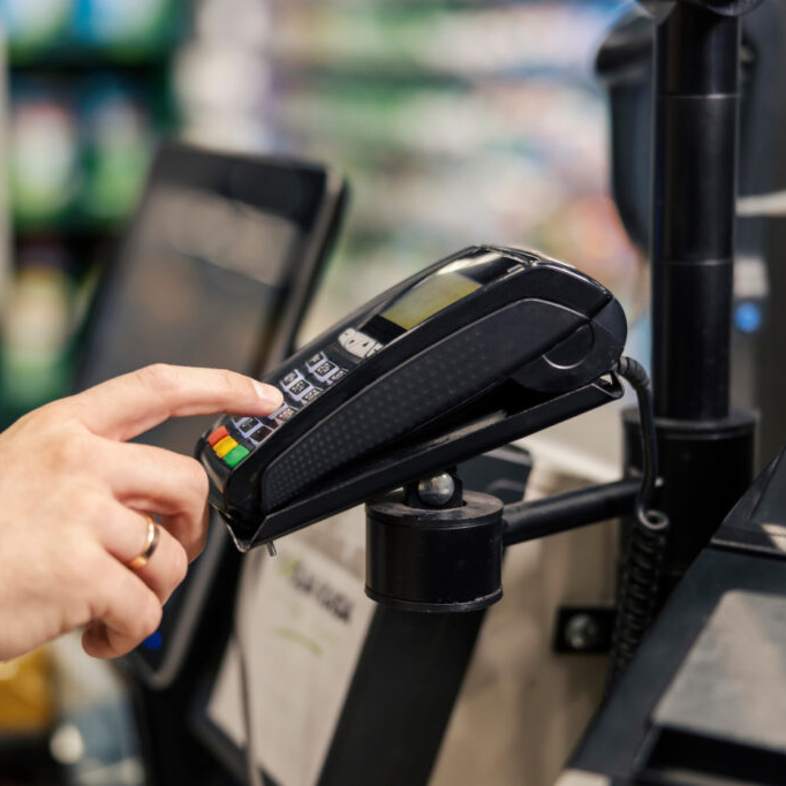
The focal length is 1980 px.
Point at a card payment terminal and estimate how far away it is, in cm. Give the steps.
Location: (418, 387)
Edges: (212, 493), (609, 292)
Span in pixels = sqrt((609 - 212)**2 + (493 - 292)**2) = 445 px
Actual span ~ 18.0 cm
Depth = focal length * actual span / span in pixels = 1980 * 18.0 / 445 = 80.1 cm
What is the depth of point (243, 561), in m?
1.143
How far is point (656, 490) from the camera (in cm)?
90.9
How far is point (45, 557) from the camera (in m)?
0.786
